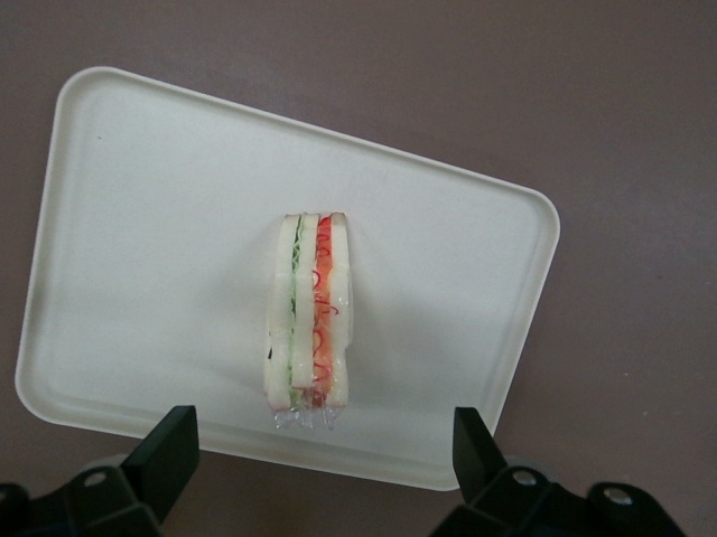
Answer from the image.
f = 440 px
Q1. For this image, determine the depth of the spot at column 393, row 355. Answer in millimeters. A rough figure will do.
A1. approximately 358 millimetres

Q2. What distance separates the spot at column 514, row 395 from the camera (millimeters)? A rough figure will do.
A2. approximately 377 millimetres

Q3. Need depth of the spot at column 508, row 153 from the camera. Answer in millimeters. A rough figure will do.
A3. approximately 341 millimetres

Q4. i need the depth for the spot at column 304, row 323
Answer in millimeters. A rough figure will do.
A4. approximately 271 millimetres

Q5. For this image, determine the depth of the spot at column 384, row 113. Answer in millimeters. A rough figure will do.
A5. approximately 326 millimetres

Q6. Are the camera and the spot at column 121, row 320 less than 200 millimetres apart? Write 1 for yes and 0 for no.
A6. 0

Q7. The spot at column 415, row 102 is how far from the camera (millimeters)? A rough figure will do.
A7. approximately 327 millimetres

